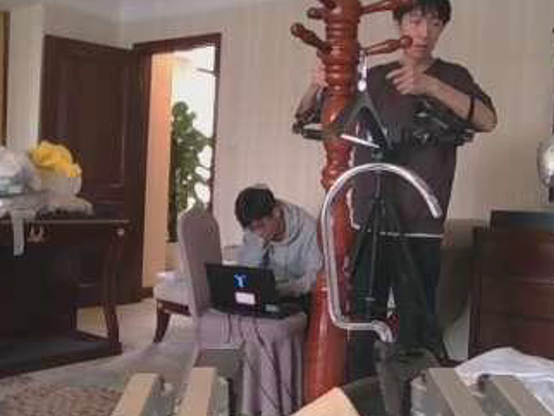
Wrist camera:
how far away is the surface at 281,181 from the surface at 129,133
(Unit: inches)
approx 59.5 inches
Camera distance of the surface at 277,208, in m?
Depth: 3.309 meters.
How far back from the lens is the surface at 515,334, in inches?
Roughly 123.7 inches.
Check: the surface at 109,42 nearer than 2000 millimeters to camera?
no
